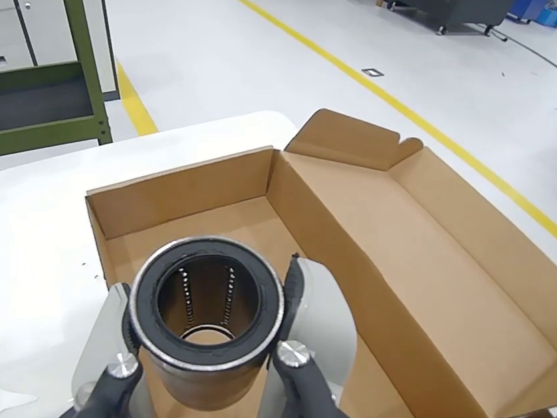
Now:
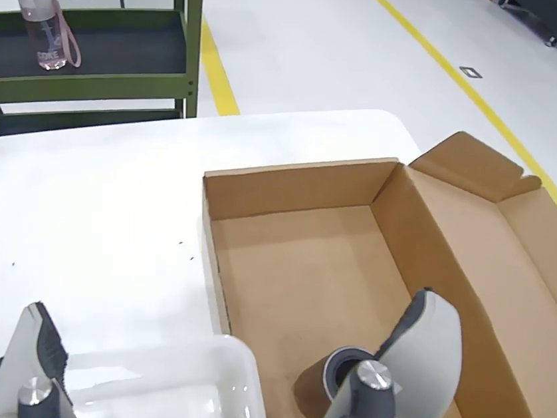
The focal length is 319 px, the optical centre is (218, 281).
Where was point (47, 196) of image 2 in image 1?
out of view
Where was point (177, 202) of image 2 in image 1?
[78, 229]
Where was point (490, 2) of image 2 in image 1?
[379, 8]
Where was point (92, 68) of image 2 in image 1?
[3, 126]
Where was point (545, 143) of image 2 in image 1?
[453, 120]
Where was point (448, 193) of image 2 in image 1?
[331, 168]
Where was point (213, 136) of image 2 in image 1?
[109, 162]
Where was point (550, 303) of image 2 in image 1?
[455, 249]
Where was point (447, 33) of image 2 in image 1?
[346, 43]
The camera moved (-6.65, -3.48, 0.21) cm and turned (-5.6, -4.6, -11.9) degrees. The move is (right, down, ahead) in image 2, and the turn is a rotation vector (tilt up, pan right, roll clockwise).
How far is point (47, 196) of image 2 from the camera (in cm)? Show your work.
Same point in image 1: out of view, so can't triangulate
Depth by eye ~ 36.9 cm
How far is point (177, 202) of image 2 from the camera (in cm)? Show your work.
Same point in image 1: (78, 229)
Lens distortion: small
Corrected for the turn = (78, 229) rotated by (5.6, 4.6, 11.9) degrees = (121, 173)
Parallax in x = 121 - 177 = -56 px
Pixels from centre = 121 - 218 = -97 px
Depth = (focal length * move right - pixels from centre * move ahead) / parallax = (319 * (-6.65) - (-97) * 0.21) / (-56) = (-2121.35 - (-20.37)) / (-56) = -2100.98 / (-56) = 37.5 cm
